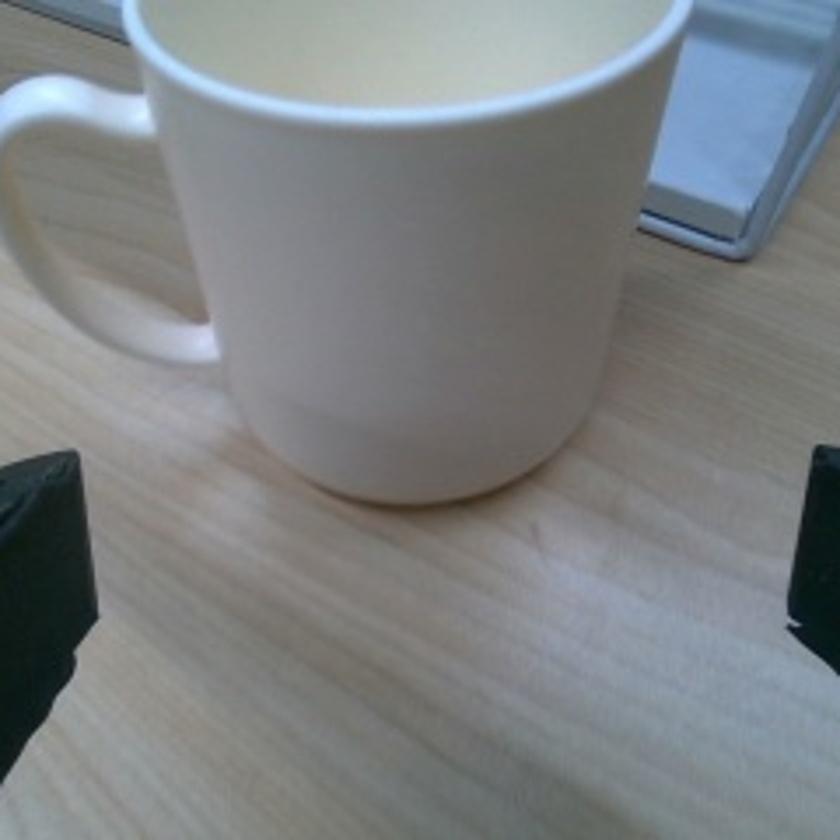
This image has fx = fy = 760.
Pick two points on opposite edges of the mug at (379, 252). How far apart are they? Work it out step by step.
Real size ≈ 10.5 cm
Opposite edges: (12, 252), (624, 252)
Size in pixels = 624 - 12 = 612 px
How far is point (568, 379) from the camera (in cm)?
14.2
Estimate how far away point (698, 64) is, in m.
0.220
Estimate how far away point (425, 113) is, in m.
0.089
